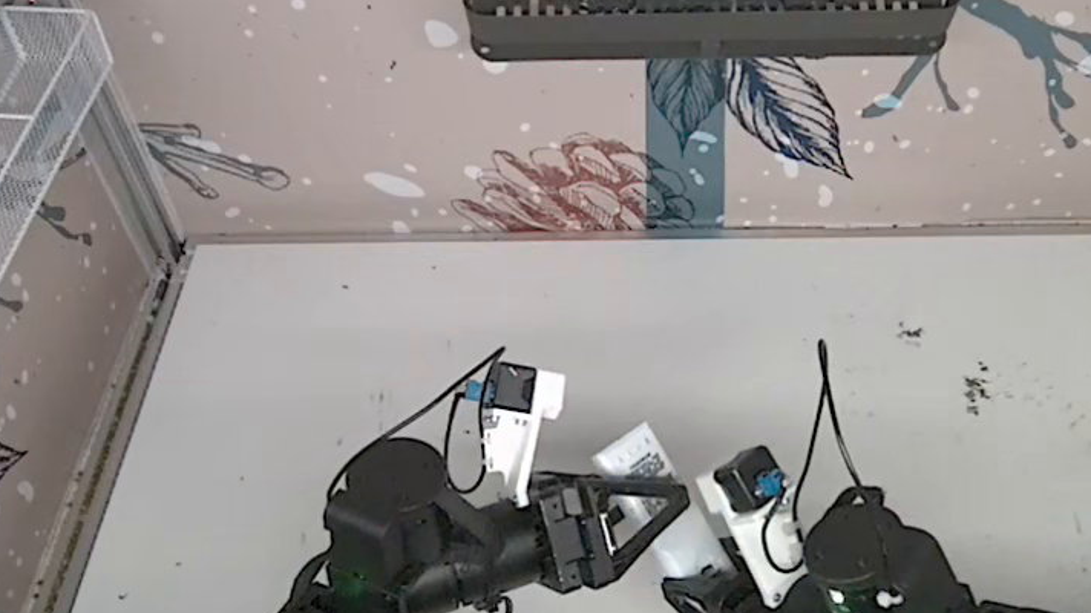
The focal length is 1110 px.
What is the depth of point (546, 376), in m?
0.732
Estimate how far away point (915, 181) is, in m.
1.245
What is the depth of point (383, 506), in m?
0.621
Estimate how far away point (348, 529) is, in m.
0.617
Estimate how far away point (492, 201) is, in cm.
126.9
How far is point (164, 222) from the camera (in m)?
1.269
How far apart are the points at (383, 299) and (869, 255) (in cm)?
54.7
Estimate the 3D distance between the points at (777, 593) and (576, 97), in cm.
65.5
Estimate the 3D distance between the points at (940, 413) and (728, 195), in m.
0.347
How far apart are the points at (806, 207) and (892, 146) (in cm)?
11.8
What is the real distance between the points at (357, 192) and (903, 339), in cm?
62.6
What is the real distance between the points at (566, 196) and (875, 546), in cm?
75.9
